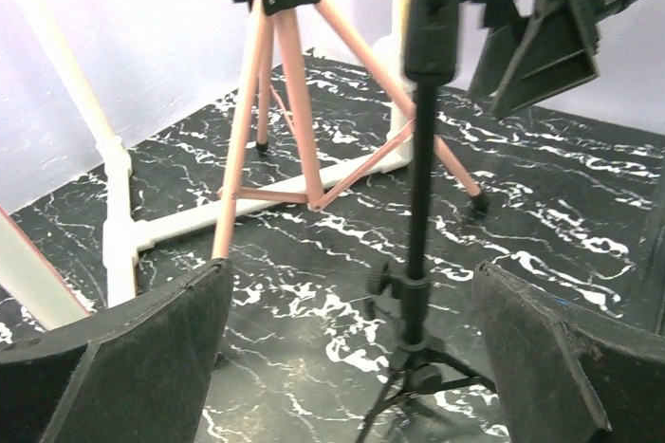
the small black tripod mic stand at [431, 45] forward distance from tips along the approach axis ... 5 centimetres.
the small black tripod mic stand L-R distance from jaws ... 3 centimetres right.
